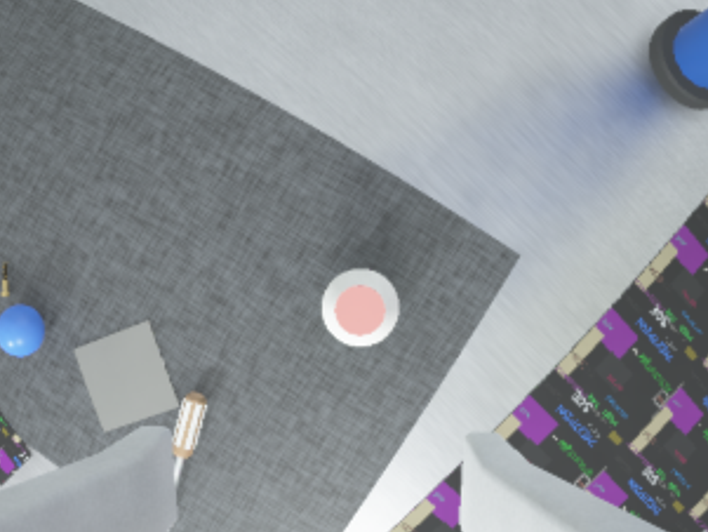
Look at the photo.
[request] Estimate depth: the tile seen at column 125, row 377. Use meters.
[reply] 0.481 m.
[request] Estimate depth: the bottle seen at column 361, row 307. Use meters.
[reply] 0.364 m.
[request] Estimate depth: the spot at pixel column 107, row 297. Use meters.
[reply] 0.485 m.
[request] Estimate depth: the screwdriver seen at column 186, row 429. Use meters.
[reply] 0.464 m.
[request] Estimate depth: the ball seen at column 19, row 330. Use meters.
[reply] 0.446 m.
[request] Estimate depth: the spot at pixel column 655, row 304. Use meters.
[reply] 1.143 m.
